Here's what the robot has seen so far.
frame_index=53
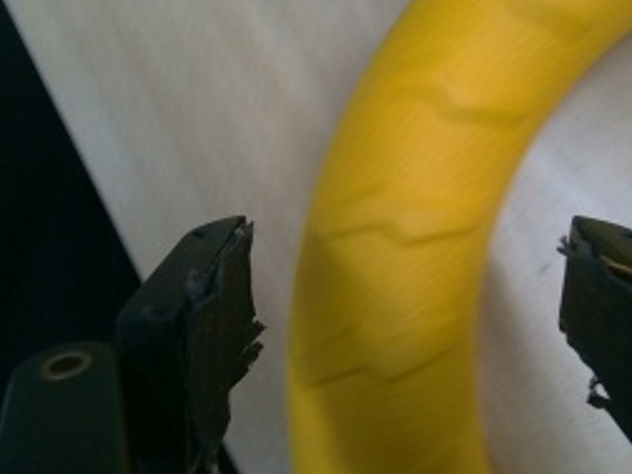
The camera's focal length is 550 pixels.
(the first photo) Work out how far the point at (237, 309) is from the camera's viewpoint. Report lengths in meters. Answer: 0.089 metres
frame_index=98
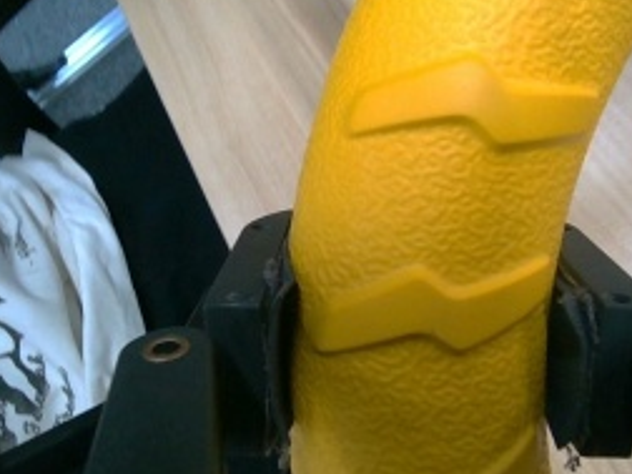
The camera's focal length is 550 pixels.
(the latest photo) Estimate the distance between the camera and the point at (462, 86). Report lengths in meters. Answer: 0.061 metres
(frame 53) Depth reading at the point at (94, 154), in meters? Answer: 0.161 metres
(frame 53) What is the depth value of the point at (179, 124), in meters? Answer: 0.157 metres
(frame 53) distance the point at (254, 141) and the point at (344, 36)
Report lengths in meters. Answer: 0.038 metres
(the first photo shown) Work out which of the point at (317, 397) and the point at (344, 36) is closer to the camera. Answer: the point at (317, 397)
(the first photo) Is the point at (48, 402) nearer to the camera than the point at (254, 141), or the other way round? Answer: the point at (48, 402)
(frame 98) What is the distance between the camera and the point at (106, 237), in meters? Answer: 0.357 metres
